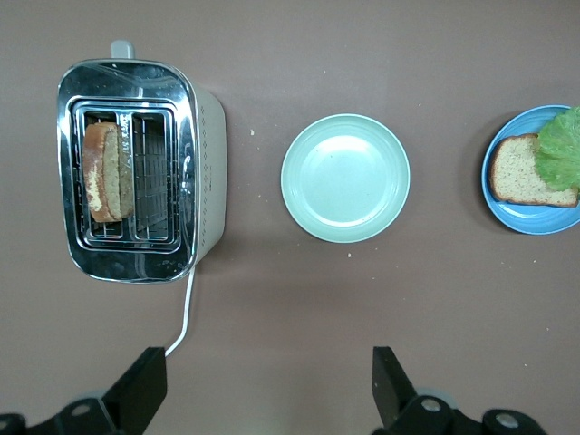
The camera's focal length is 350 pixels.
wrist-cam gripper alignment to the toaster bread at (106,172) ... 6.9 in left and 3.7 in up
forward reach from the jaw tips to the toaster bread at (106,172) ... 7.6 in
